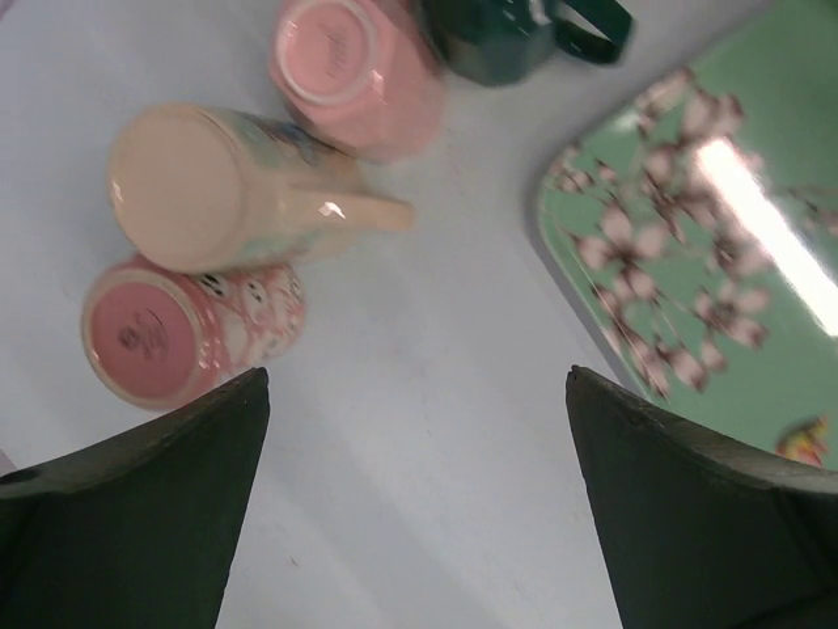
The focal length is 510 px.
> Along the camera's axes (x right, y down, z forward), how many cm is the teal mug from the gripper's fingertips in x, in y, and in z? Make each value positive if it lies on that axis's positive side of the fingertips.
(3.6, -15.2, 9.9)
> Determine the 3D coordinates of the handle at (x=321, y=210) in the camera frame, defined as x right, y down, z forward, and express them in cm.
(-5.2, -5.5, 26.2)
